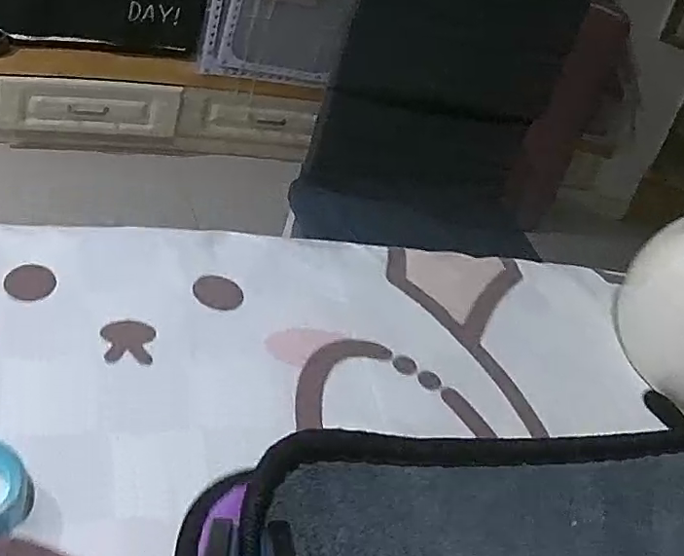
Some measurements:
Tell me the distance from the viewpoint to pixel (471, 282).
41.9 centimetres

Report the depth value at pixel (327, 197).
110.1 centimetres

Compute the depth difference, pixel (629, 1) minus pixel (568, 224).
-37.4 centimetres

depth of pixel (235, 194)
186.7 centimetres

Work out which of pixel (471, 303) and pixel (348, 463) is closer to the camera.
pixel (348, 463)

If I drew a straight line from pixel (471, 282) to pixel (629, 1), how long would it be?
195.5 centimetres

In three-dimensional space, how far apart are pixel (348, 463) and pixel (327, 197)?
93.7 centimetres

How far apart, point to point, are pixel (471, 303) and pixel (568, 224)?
208.1 centimetres

